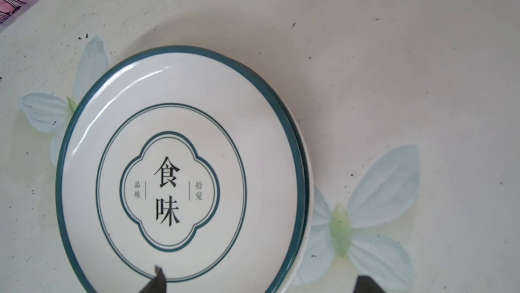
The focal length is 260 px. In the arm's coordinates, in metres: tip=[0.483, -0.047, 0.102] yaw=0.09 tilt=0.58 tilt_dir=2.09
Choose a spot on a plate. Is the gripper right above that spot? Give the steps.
Plate: pixel (184, 184)
Where the gripper would land: (283, 241)
Offset right in the image ≈ -0.071 m
Offset up in the image ≈ 0.029 m
Image right, in the arm's axes = (cos(yaw), sin(yaw)) = (cos(0.09), sin(0.09)) = (0.996, 0.090)
Image up, in the arm's axes = (-sin(yaw), cos(yaw)) = (-0.090, 0.996)
Move = offset right × image right + offset up × image up = -0.071 × (0.996, 0.090) + 0.029 × (-0.090, 0.996) = (-0.073, 0.022) m
Target = tip + move = (0.483, -0.047) + (-0.073, 0.022) = (0.410, -0.025) m
Distance to move = √((-0.073)² + 0.022²) = 0.076 m
Lined up (within 0.02 m)? 0.076 ≥ 0.02, so no
